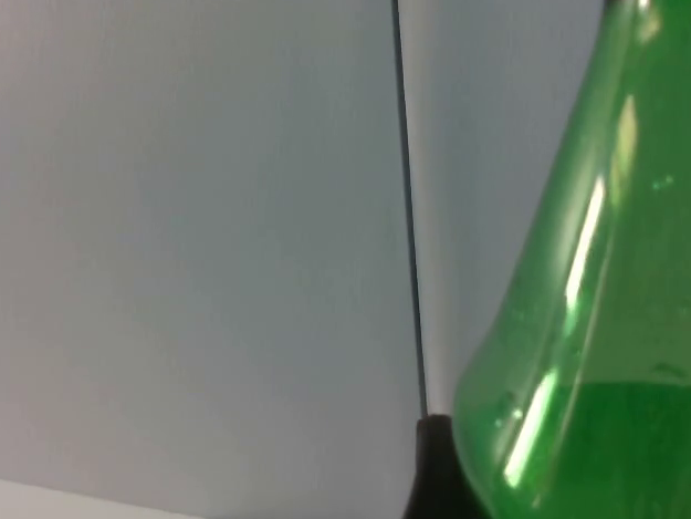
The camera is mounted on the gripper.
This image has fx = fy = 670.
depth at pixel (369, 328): 34 cm
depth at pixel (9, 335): 41 cm
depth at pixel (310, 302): 35 cm
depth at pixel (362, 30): 29 cm
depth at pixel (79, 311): 39 cm
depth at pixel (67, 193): 37 cm
